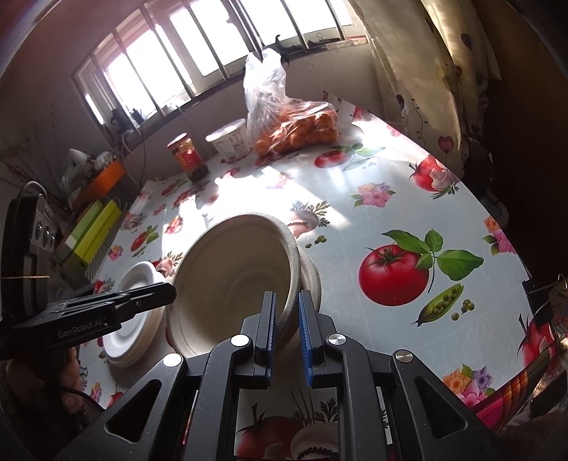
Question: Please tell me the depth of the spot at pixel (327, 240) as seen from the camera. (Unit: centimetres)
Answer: It's roughly 24.5 cm from the lens.

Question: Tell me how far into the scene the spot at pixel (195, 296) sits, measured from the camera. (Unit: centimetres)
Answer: 18.4 cm or so.

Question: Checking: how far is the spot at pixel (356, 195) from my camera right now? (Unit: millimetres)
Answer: It's roughly 277 mm from the lens.

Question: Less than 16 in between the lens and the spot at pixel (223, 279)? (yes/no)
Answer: yes

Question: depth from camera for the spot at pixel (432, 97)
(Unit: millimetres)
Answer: Approximately 326 mm.

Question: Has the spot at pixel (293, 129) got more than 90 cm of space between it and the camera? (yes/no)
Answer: no

